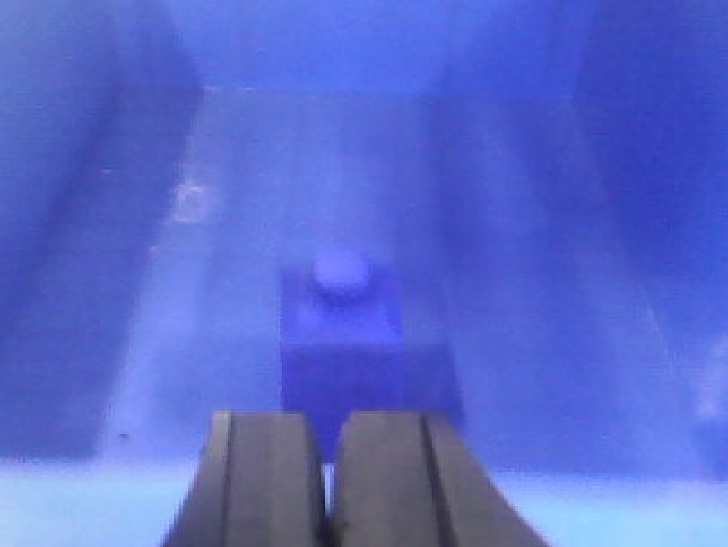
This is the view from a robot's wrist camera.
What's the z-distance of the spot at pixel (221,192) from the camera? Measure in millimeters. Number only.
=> 509
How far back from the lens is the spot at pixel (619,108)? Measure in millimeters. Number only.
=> 506
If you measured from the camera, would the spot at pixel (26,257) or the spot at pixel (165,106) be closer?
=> spot at pixel (26,257)
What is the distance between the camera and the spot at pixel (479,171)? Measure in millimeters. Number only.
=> 538
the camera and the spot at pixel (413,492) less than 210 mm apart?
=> yes
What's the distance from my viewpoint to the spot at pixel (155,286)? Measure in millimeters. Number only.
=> 444
